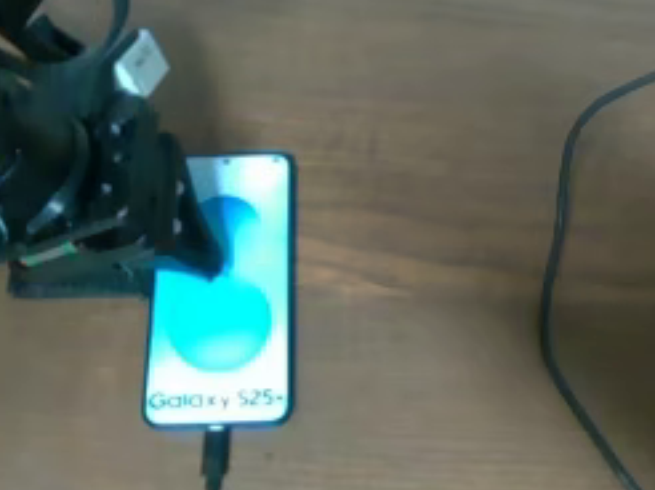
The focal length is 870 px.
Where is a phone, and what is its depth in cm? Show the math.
Location: (219, 328)
Edge pixels: (153, 290), (291, 290)
Span in the image = 291 - 153 = 138 px
Actual span ~ 7.5 cm
Distance from the camera = focal length * actual span / span in the image = 870 * 7.5 / 138 = 47.3 cm
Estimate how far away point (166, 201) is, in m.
0.385
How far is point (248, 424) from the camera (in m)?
0.442
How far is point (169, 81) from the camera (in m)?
0.540
